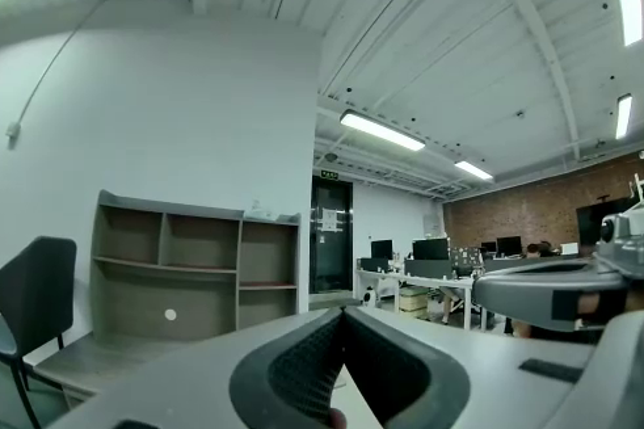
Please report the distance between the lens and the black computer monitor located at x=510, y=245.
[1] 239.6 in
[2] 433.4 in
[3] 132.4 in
[3] 132.4 in
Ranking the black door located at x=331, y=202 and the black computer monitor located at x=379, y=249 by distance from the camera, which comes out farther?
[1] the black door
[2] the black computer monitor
[1] the black door
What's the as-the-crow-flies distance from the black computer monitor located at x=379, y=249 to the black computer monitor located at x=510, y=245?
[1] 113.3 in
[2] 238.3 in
[1] 113.3 in
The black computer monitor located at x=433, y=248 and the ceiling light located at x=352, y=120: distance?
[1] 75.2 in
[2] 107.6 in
[1] 75.2 in
